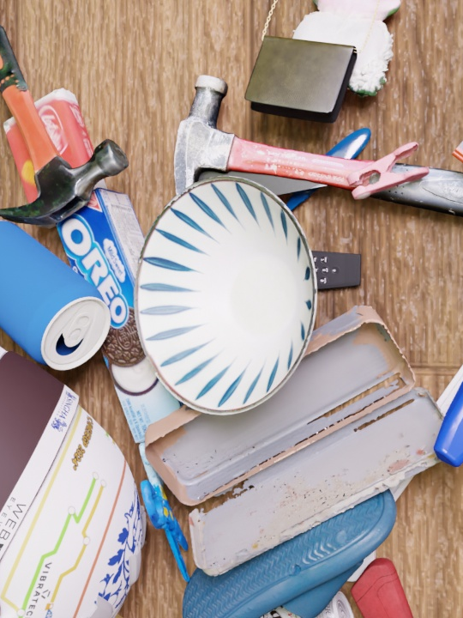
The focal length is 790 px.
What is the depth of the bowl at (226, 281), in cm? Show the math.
Edge pixels: (226, 177), (226, 414)
Physical span ≈ 18.2 cm
Apparent span = 414 - 177 = 237 px
Distance = focal length · physical span / apparent span = 790 · 18.2 / 237 = 60.7 cm
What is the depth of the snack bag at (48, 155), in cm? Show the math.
Edge pixels: (64, 90), (64, 239)
Physical span ≈ 14.5 cm
Apparent span = 239 - 90 = 149 px
Distance = focal length · physical span / apparent span = 790 · 14.5 / 149 = 76.9 cm
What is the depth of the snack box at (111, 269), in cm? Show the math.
Edge pixels: (91, 194), (170, 413)
Physical span ≈ 20.9 cm
Apparent span = √((170 - 91)² + (413 - 194)²) = 233 px
Distance = focal length · physical span / apparent span = 790 · 20.9 / 233 = 70.9 cm
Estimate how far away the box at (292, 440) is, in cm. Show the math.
Edge pixels: (192, 559), (441, 415)
Physical span ≈ 22.0 cm
Apparent span = √((441 - 192)² + (559 - 415)²) = 288 px
Distance = focal length · physical span / apparent span = 790 · 22.0 / 288 = 60.3 cm
